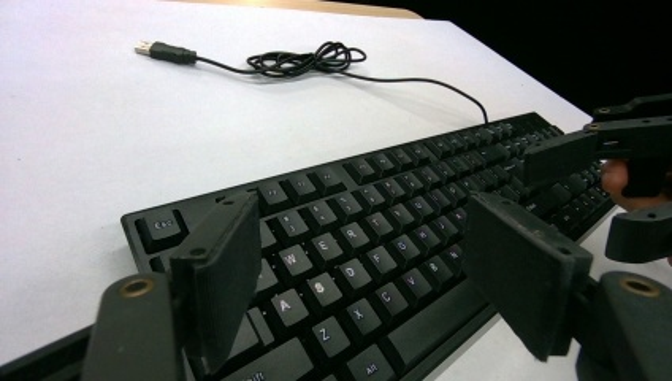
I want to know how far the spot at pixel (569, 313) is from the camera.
69 mm

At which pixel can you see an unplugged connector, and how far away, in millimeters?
(162, 53), 277 mm

